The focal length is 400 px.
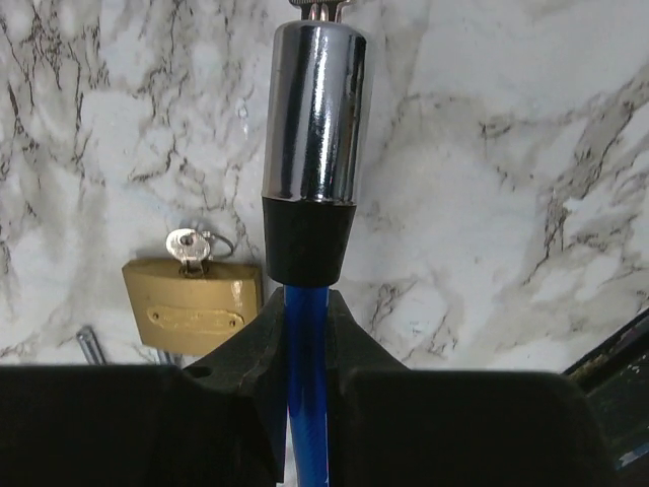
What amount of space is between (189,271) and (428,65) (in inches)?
5.44

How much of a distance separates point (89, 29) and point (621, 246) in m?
0.242

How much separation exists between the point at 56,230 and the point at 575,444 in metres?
0.229

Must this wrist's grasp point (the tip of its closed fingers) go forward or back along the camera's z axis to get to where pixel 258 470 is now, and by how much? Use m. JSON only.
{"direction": "back", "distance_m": 0.076}

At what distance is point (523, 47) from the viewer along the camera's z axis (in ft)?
0.470

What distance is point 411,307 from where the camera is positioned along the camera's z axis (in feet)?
0.678

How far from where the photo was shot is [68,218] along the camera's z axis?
0.193 m

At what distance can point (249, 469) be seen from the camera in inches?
2.71

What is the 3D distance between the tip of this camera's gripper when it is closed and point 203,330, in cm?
7.9

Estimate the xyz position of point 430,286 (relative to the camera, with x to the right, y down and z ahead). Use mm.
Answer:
(52, 19, 199)

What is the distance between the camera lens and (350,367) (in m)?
0.076

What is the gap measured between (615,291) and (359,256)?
0.127 metres

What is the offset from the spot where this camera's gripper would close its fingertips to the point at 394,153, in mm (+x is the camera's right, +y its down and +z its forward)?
(35, -58, 17)

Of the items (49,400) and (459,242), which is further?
(459,242)

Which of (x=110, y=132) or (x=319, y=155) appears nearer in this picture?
(x=319, y=155)

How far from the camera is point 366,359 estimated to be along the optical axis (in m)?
0.081

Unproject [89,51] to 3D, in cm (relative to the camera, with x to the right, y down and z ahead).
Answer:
(-9.3, -7.7, 15.4)

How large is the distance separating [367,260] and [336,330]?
96 millimetres

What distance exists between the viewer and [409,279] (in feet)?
0.649

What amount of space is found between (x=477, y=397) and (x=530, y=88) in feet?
0.504

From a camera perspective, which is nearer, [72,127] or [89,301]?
[72,127]

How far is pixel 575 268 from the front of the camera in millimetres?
188

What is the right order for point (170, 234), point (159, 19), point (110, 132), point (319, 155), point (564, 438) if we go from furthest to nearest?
point (170, 234), point (110, 132), point (159, 19), point (319, 155), point (564, 438)

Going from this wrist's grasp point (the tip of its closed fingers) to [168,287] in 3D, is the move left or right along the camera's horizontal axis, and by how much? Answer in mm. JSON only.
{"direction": "left", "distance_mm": 69}

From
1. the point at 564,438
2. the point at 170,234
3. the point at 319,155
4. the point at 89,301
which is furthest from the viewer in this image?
the point at 89,301

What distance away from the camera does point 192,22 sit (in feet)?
0.481

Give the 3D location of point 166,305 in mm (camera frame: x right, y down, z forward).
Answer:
(-79, 28, 195)
